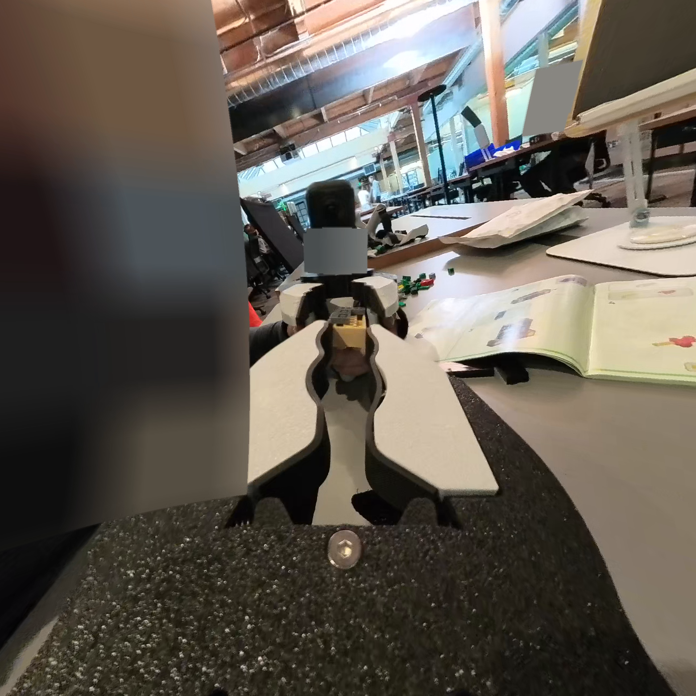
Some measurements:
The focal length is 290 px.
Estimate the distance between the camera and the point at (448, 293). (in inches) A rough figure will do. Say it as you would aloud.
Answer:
Eighteen inches
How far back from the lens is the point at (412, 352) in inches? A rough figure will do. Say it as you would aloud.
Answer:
Four inches
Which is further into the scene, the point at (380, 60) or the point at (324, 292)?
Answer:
The point at (380, 60)
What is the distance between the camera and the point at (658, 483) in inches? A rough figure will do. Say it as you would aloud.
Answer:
Five inches
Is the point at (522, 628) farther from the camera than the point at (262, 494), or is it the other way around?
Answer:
The point at (262, 494)
